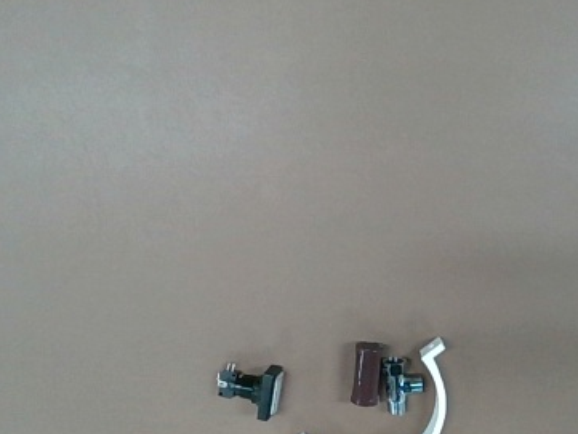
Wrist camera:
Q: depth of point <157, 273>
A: Estimated at 64.0 cm.
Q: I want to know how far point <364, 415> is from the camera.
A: 63.6 cm or so.
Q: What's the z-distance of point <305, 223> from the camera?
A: It's 62.6 cm away.
